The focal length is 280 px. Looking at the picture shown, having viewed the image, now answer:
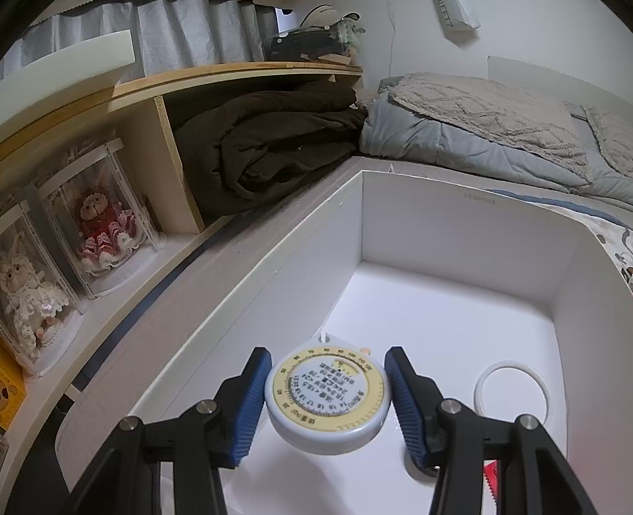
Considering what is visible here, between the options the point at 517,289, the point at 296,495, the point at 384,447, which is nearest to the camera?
the point at 296,495

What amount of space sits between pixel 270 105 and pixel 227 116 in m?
0.099

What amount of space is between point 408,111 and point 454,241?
1.908 ft

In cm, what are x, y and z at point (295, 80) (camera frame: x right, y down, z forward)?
(-6.5, -52.3, 68.9)

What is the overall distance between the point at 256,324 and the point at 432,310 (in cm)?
19.0

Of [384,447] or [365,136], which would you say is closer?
[384,447]

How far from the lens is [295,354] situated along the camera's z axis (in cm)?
11.4

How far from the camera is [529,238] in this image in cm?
22.7

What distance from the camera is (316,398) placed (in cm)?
9.3

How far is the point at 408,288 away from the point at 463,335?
83 millimetres

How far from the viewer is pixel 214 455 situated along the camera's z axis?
5.9 centimetres

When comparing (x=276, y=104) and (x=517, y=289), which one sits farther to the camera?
(x=276, y=104)

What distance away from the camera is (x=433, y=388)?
0.264 feet

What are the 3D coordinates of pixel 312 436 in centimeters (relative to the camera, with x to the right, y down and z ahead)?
(-0.2, 6.1, 8.0)

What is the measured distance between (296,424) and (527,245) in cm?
28.4

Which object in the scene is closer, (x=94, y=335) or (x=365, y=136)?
(x=94, y=335)

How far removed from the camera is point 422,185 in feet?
0.857

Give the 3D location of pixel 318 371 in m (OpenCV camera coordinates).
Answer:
(0.001, 0.046, 0.105)

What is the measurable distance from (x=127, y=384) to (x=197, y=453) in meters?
0.279

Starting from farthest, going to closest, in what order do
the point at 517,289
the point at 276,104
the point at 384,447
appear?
the point at 276,104 > the point at 517,289 > the point at 384,447

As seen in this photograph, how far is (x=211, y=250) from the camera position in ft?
1.463

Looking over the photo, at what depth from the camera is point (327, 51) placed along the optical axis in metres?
0.846

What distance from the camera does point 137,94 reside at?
27.9 centimetres
